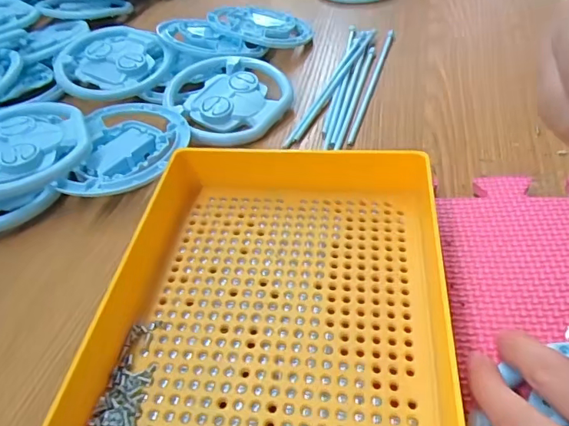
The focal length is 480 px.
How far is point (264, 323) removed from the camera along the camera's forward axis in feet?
0.742

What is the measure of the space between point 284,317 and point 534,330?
0.118 metres

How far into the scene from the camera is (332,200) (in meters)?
0.286

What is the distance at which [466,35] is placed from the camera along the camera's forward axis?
48.1 centimetres

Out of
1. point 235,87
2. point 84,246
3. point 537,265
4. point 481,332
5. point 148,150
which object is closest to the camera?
point 481,332

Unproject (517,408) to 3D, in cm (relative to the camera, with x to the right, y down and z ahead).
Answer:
(8.2, 6.9, 16.9)

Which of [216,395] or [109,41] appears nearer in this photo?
[216,395]

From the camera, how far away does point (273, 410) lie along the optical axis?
0.196 meters

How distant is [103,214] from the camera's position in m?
0.325

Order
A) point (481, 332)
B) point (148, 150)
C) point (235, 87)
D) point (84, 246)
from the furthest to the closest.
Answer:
point (235, 87) → point (148, 150) → point (84, 246) → point (481, 332)

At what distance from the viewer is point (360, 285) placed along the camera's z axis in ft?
0.785

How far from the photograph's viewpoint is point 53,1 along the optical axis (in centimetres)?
56.7

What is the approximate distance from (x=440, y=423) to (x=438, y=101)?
0.914 feet

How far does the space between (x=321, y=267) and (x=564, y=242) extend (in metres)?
0.134

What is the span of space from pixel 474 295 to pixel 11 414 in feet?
0.764

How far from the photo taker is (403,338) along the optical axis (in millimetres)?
216

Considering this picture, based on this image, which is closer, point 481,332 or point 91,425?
point 91,425

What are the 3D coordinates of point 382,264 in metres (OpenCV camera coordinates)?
(0.051, 0.027, 0.248)

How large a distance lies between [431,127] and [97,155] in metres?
0.250

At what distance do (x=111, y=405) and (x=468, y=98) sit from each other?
343 mm

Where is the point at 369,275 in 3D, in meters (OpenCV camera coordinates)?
(0.043, 0.032, 0.243)

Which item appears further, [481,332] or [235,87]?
[235,87]

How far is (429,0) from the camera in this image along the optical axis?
55.0 centimetres
